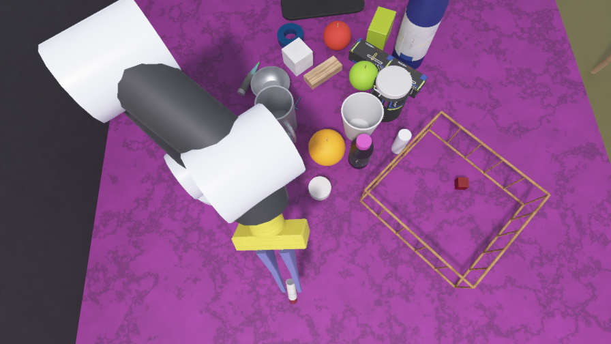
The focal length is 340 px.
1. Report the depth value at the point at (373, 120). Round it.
76 cm.
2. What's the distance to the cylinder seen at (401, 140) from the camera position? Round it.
71 cm.
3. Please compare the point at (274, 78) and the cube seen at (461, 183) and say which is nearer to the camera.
The cube seen at (461, 183).
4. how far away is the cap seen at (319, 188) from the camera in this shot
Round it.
73 cm.
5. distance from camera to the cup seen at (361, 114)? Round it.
78 cm.
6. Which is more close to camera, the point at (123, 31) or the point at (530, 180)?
The point at (123, 31).
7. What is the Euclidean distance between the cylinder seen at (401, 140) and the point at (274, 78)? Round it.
35 cm.
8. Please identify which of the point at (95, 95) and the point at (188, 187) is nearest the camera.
The point at (95, 95).
